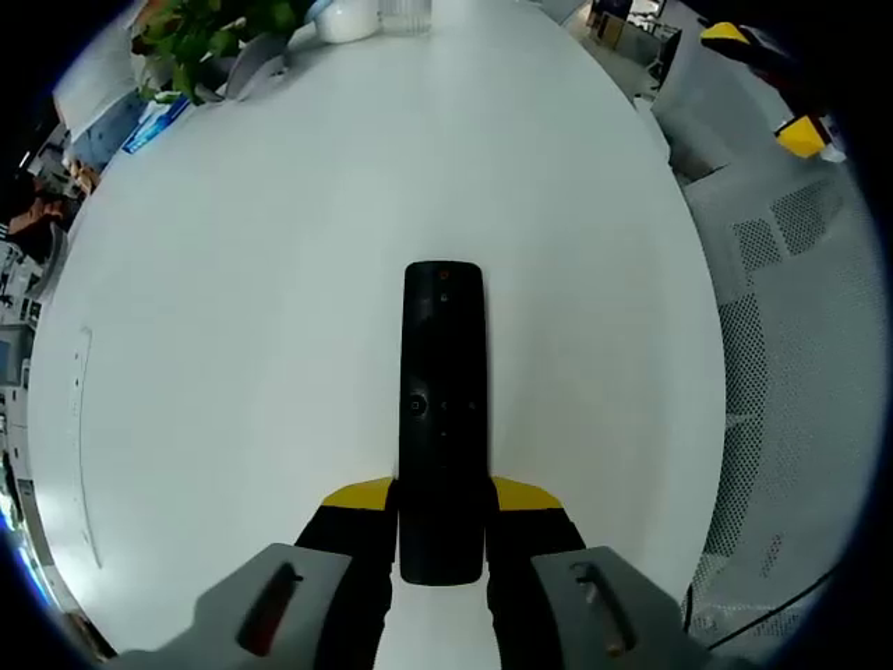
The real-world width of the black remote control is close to 36 millimeters.
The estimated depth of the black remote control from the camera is 114 millimeters.
